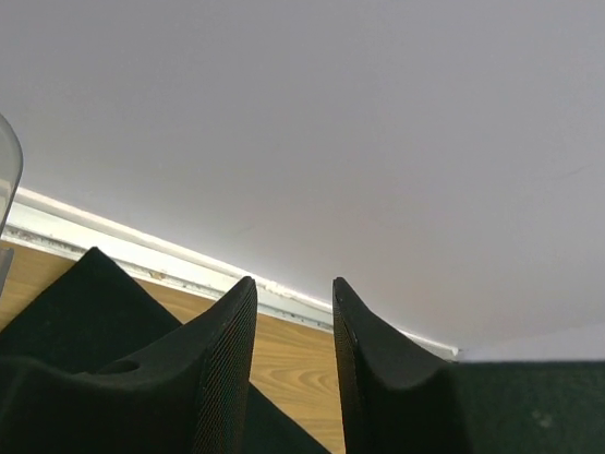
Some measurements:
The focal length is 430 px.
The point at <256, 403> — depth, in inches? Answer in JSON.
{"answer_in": 16.7}
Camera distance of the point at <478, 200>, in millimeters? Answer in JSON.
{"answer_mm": 397}
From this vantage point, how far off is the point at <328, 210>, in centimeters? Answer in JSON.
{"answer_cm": 40.4}
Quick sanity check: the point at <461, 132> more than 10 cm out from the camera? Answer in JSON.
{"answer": true}
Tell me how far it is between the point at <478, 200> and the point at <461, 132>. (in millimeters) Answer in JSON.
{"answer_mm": 105}
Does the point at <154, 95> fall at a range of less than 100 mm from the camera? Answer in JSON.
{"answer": false}
